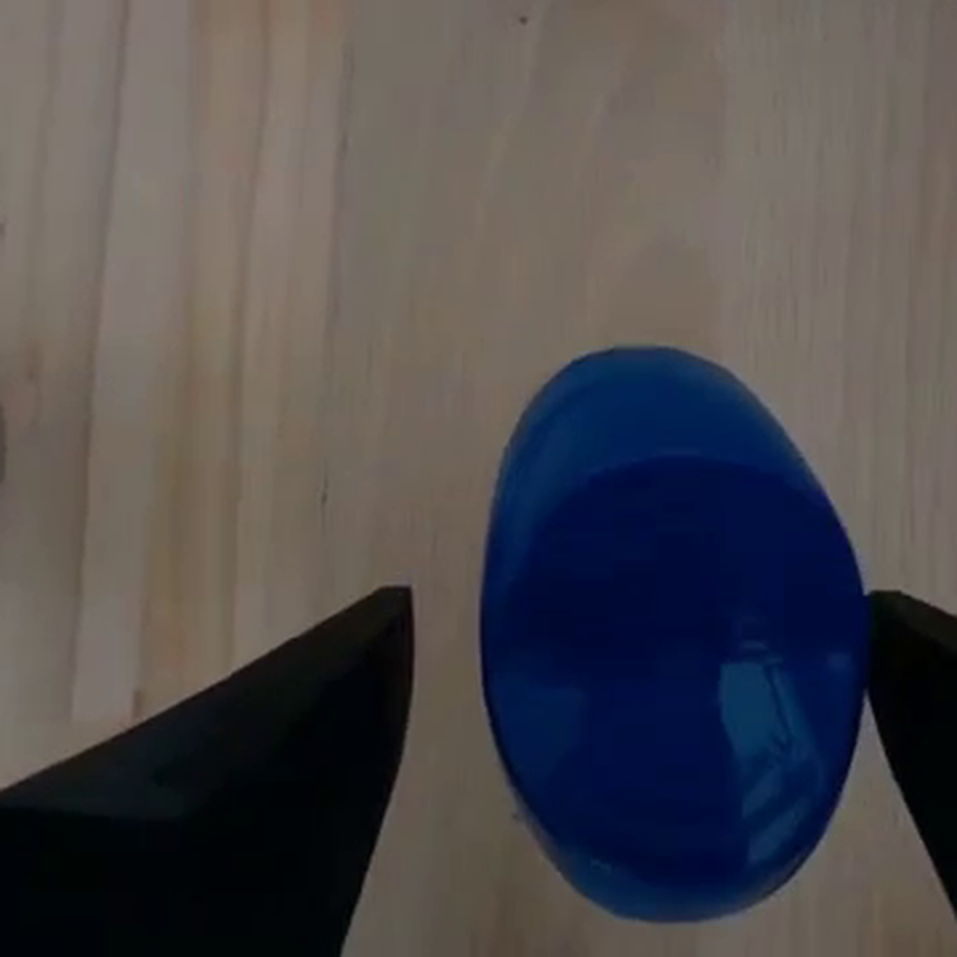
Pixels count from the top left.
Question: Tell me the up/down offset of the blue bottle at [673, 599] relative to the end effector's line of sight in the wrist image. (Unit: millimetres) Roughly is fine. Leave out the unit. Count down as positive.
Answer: -17

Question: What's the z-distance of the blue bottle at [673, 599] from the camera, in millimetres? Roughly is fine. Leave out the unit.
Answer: 82

